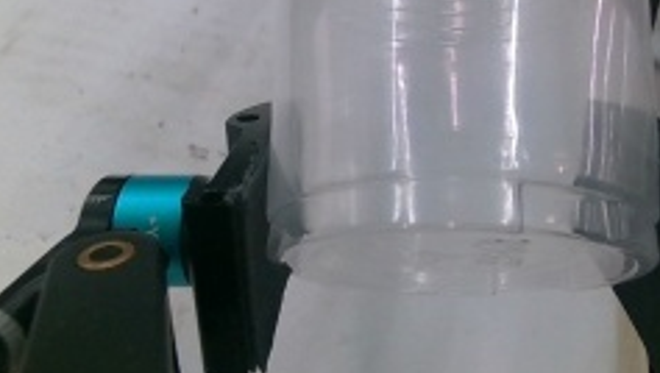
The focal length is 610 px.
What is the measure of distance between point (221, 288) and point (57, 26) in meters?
0.232

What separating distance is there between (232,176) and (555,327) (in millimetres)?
156

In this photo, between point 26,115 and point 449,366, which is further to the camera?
point 26,115

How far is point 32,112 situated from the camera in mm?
246

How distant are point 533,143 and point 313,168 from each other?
1.14 inches

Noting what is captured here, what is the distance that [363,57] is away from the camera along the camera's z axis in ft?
0.263

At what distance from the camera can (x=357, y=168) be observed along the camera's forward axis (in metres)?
0.078

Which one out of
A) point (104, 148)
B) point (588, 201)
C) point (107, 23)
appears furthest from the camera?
point (107, 23)

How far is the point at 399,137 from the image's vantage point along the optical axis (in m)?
0.077

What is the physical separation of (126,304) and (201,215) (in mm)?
19

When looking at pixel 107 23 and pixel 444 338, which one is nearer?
pixel 444 338

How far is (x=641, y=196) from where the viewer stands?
78 mm

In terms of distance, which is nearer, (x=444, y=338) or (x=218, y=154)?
(x=444, y=338)

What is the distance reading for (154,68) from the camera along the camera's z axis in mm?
262

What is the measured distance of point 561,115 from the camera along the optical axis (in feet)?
0.247

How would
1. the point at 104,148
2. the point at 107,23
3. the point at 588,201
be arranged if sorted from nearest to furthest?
the point at 588,201, the point at 104,148, the point at 107,23

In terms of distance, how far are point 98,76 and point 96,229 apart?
192 mm

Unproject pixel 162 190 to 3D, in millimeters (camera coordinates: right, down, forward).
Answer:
(-24, 0, 90)

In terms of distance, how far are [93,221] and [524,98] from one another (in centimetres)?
6.1

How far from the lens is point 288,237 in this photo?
0.084 meters

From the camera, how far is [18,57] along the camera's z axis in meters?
0.263

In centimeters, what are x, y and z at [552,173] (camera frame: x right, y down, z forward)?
(2.8, -0.2, 7.4)

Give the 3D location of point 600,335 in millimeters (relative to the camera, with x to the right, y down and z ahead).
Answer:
(93, 51, 203)
